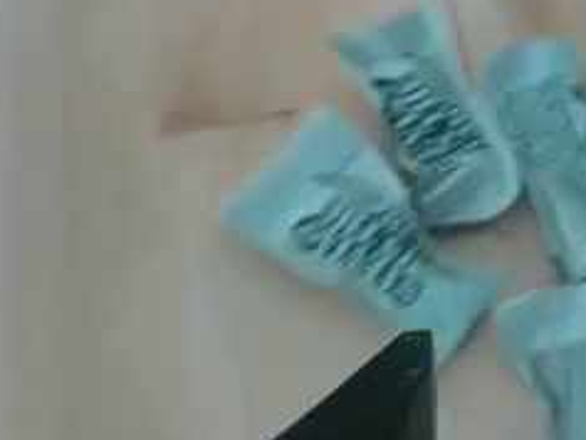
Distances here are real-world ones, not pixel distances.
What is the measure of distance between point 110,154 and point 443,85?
0.266 ft

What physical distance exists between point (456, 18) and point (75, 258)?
0.354ft

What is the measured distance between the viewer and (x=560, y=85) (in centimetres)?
17.3

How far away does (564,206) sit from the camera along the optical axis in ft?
0.556

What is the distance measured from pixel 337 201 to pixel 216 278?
3.1cm

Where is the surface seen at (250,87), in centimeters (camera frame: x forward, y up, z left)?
(20.5, 3.3, 0.9)

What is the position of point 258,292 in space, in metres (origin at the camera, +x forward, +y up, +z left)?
(0.180, -0.016, 0.007)

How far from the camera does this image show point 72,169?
204 mm

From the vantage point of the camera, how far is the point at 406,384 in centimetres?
8.7

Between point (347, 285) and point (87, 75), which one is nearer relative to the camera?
point (347, 285)

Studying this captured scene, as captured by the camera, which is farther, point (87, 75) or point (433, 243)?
point (87, 75)

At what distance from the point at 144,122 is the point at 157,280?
4.2 cm

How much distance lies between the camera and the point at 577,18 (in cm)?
19.6

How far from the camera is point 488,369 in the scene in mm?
161

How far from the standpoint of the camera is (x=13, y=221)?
0.657 ft

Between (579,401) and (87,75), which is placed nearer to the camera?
(579,401)

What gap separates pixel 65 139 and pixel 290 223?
63 millimetres

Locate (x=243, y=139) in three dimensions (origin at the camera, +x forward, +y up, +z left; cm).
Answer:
(19.8, 1.9, 1.1)

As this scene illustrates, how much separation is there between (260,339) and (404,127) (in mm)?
57

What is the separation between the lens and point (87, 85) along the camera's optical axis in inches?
8.43

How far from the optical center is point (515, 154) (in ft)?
0.579
